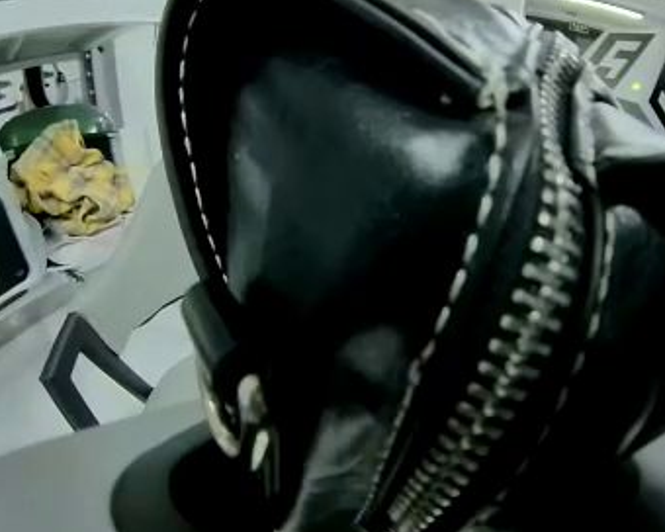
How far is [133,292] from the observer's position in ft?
1.447

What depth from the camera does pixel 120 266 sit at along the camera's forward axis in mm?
421

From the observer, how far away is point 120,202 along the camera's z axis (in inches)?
21.22

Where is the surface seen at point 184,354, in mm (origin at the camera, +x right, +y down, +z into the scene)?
(-291, 176, 553)

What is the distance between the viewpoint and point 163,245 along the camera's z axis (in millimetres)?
480

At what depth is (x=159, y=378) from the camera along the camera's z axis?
0.499m

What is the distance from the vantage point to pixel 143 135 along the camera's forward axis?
1.832ft

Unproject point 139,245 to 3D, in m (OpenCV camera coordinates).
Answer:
(-0.316, -0.029, 0.448)

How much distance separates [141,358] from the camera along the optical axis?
471 mm

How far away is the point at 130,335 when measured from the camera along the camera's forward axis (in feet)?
1.442

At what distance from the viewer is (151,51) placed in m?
0.762

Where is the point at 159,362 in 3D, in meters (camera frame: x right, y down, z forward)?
(-0.324, 0.182, 0.512)
